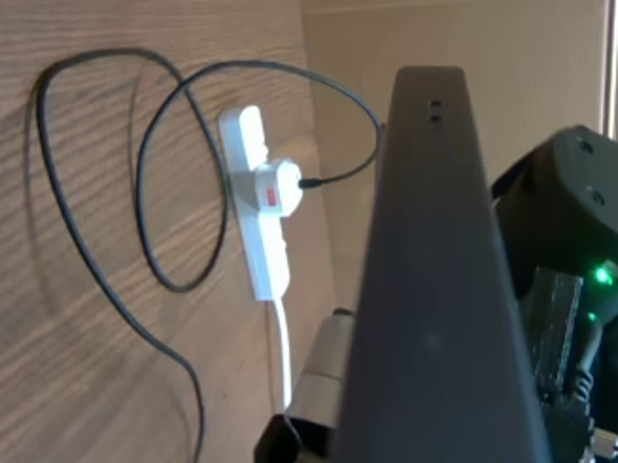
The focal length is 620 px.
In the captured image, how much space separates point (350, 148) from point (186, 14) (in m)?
0.435

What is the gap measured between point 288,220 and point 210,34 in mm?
268

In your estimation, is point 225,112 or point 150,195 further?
point 225,112

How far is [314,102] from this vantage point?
0.938 metres

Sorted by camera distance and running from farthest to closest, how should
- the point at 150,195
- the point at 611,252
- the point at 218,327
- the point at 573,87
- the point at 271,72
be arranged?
the point at 573,87 > the point at 271,72 > the point at 218,327 > the point at 150,195 > the point at 611,252

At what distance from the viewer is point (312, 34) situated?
35.95 inches

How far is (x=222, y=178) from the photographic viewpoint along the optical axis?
60.8 cm

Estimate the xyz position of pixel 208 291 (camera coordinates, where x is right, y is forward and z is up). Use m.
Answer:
(-0.088, 0.568, -0.055)

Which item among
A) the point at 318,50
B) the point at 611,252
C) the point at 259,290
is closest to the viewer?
the point at 611,252

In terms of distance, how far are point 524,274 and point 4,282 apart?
270 mm

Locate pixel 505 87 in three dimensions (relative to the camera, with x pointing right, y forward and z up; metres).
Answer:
(0.284, 0.866, 0.206)

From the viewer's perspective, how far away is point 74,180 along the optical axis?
39.8cm

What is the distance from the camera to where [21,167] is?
0.355 m

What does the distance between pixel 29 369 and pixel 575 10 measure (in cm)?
78.7

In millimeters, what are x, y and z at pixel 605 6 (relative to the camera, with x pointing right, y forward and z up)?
(401, 800, 305)

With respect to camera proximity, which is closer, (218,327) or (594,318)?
(594,318)

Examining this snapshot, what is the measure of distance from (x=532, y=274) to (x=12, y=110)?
0.292 meters

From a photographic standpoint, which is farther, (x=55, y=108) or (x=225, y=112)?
(x=225, y=112)

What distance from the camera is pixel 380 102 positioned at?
0.919 m

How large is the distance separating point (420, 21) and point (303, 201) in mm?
303

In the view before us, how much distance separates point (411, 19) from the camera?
2.858 ft

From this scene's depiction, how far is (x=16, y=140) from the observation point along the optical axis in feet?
1.156

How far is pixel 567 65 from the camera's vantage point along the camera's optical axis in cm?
83.4
